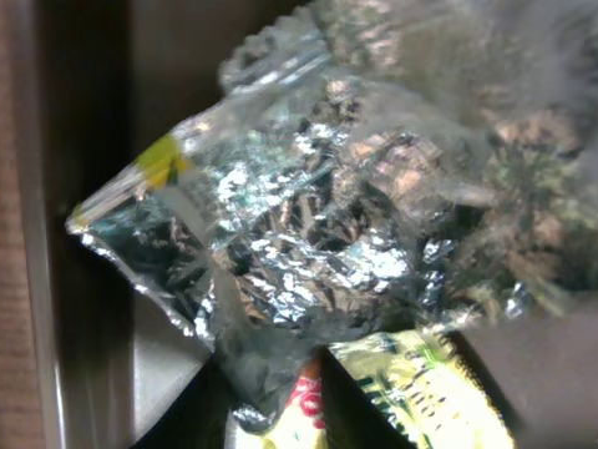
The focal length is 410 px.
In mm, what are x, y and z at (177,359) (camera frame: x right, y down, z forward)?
(-29, 33, 96)

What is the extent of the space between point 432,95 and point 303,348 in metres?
0.053

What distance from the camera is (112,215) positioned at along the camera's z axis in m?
0.069

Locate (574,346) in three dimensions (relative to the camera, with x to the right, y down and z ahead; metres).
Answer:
(0.071, 0.031, 0.109)

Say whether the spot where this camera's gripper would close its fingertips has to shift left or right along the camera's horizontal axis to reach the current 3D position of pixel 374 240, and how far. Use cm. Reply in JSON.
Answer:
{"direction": "right", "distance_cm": 2.1}

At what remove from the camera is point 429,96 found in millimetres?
75

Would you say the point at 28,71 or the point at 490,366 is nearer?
the point at 28,71

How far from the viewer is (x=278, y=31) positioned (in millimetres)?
73

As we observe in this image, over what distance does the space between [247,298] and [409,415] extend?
0.162 feet

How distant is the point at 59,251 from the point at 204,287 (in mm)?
31

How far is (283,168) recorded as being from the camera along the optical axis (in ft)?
0.224

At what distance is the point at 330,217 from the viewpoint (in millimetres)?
70

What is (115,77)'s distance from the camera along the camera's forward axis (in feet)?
0.244

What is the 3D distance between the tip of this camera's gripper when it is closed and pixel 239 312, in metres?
0.027

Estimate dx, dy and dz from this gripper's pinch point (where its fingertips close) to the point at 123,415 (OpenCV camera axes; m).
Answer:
(-0.035, 0.014, 0.002)

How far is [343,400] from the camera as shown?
0.068 m

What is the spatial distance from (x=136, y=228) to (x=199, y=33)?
0.038m

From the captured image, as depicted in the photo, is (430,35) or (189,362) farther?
(189,362)

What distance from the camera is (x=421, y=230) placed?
73mm

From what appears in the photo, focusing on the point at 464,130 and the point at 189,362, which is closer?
the point at 464,130

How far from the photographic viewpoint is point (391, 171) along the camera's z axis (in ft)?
0.230

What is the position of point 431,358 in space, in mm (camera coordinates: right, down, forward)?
(30, 30, 94)

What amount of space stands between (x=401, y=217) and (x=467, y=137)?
19mm

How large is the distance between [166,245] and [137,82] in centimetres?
3.2

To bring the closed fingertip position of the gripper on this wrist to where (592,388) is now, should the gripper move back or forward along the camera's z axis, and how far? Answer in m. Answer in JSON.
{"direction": "forward", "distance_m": 0.019}
